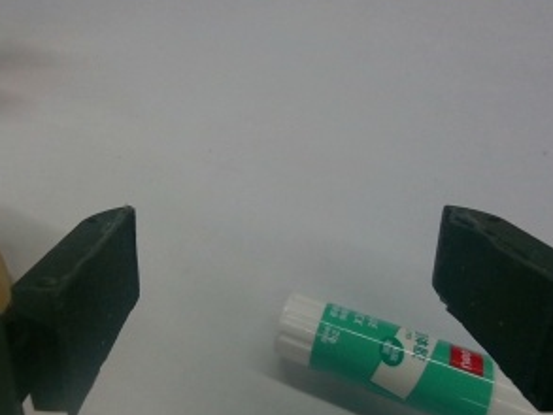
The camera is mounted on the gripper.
far object point x=121, y=268 vs the green-and-white glue stick at x=387, y=363 - The green-and-white glue stick at x=387, y=363
Distance (the green-and-white glue stick at x=387, y=363, point x=82, y=166) - 7.8 in
point x=51, y=380/point x=44, y=249 farther from lens - Point x=44, y=249
point x=270, y=76 camera distance - 10.9 in
camera depth of point x=82, y=166 - 9.3 in
point x=146, y=355 distance from lens - 6.6 in
camera range to point x=455, y=331 - 6.6 in
